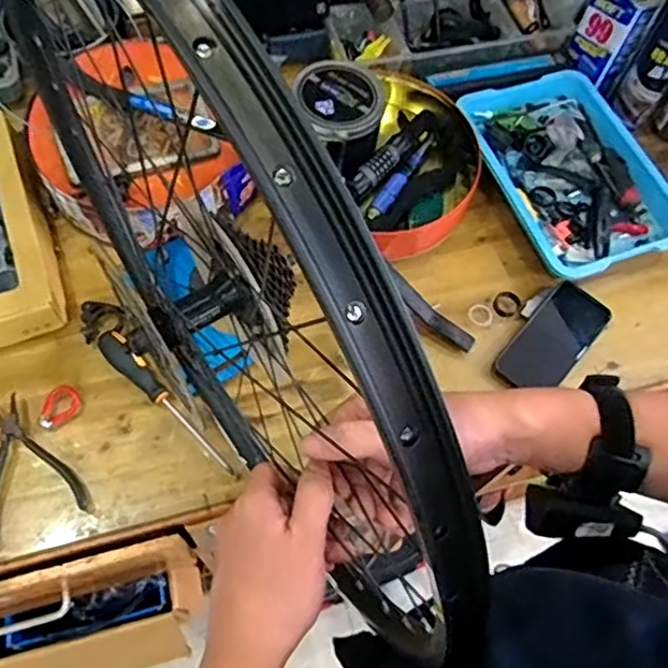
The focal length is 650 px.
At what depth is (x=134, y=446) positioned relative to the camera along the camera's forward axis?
0.732 metres

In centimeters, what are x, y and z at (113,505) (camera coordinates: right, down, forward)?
(-24.1, 18.7, 70.4)

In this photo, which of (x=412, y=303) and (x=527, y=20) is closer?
(x=412, y=303)

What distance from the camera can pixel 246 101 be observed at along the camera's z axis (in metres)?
0.221

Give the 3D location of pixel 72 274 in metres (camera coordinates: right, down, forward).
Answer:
(-0.330, -0.075, 0.815)

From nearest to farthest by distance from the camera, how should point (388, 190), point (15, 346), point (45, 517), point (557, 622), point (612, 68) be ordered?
1. point (557, 622)
2. point (45, 517)
3. point (15, 346)
4. point (388, 190)
5. point (612, 68)

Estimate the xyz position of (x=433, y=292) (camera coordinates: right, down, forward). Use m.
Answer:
(0.129, -0.054, 0.836)

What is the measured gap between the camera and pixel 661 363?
83.9 cm

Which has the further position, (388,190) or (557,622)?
(388,190)

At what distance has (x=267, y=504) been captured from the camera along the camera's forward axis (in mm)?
390

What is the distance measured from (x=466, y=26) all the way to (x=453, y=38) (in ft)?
0.093

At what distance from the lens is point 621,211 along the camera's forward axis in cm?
90.7

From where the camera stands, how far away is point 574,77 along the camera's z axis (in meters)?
0.977

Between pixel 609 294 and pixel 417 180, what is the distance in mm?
300

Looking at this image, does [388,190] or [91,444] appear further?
[388,190]

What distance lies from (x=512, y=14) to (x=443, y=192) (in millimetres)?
361

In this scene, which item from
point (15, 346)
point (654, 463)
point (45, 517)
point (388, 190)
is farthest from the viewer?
point (388, 190)

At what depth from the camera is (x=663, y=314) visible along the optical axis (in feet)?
2.866

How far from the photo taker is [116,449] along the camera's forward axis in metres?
0.730

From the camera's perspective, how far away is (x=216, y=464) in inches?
28.53

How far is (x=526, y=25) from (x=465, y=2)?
0.358 ft

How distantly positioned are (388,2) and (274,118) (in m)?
0.865

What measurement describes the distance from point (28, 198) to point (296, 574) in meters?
0.650
